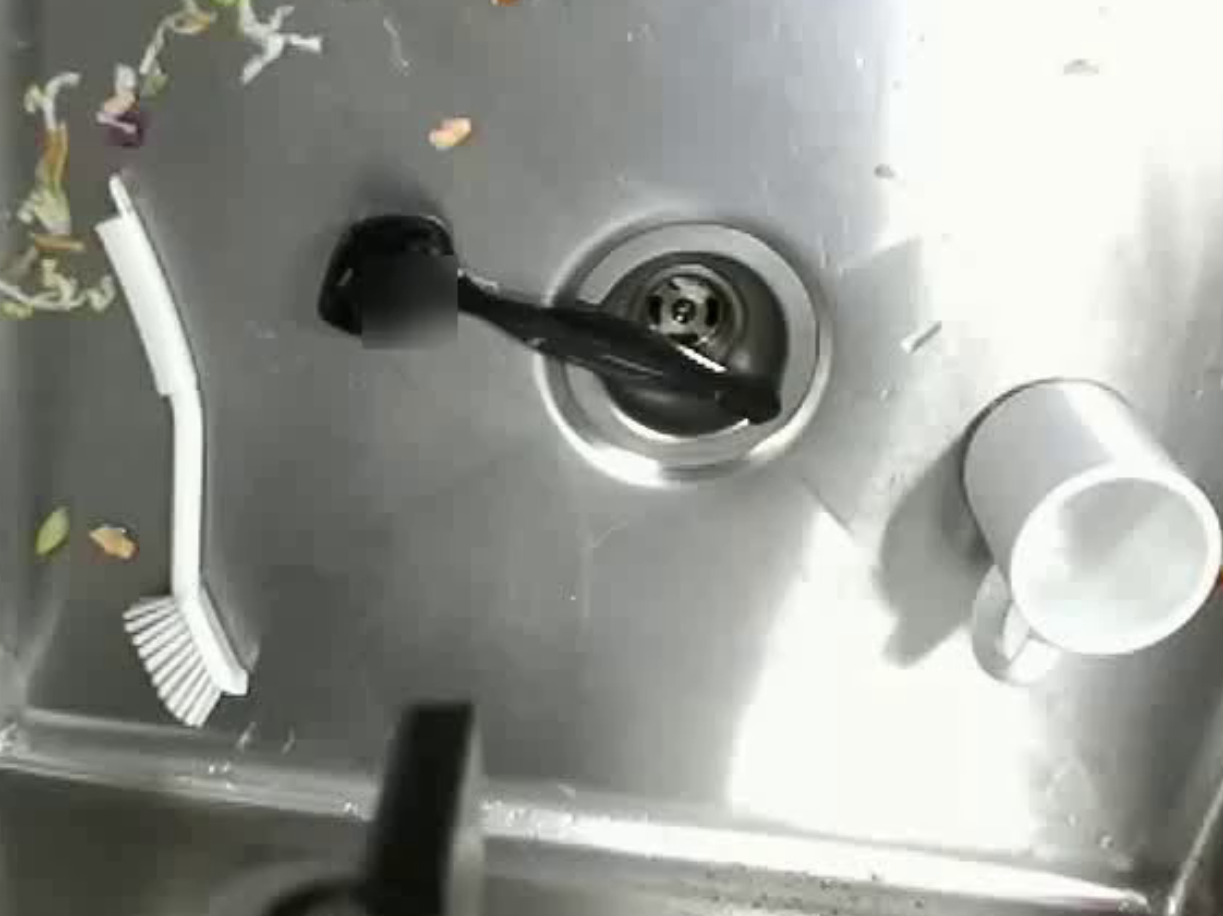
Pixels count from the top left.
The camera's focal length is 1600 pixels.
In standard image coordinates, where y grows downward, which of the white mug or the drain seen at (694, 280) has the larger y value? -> the white mug
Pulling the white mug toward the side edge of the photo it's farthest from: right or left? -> left
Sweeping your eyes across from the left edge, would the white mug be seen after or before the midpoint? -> after
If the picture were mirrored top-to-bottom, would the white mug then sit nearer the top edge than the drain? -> yes
